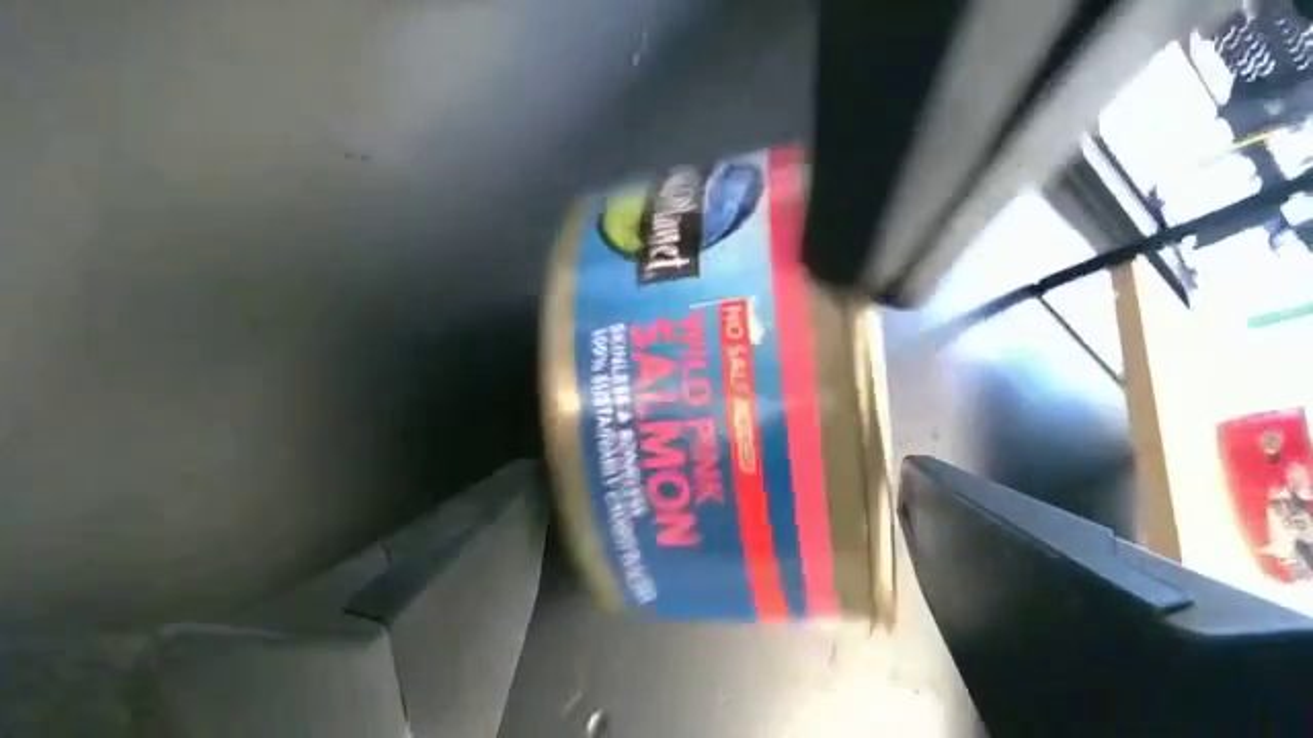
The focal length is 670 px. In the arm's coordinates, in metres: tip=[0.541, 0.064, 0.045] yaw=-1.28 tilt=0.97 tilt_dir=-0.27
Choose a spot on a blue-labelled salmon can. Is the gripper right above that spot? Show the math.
Blue-labelled salmon can: at (706, 390)
Spot straight below the gripper: (589, 526)
Error right in the image ≈ -0.023 m (measured in the arm's xy plane; from this camera angle, the point appears right of the landing spot)
Error up in the image ≈ 0.005 m
Image right, in the arm's axes = (cos(yaw), sin(yaw)) = (cos(-1.28), sin(-1.28)) = (0.287, -0.958)
Image up, in the arm's axes = (-sin(yaw), cos(yaw)) = (0.958, 0.287)
Move = error right × image right + error up × image up = -0.023 × (0.287, -0.958) + 0.005 × (0.958, 0.287) = (-0.002, 0.023) m
Goal = tip + move = (0.541, 0.064) + (-0.002, 0.023) = (0.539, 0.087) m
Length of the move = √((-0.002)² + 0.023²) = 0.023 m
Lined up (within 0.02 m)? 0.023 ≥ 0.02, so no
